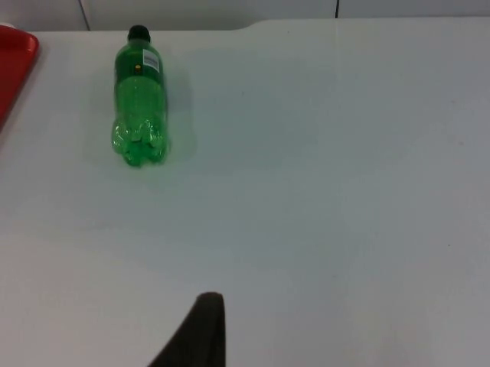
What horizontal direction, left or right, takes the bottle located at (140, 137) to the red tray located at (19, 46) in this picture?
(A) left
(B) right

A

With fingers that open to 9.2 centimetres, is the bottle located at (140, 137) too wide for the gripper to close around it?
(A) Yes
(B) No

B

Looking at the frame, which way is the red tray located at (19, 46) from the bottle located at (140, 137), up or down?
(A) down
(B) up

B

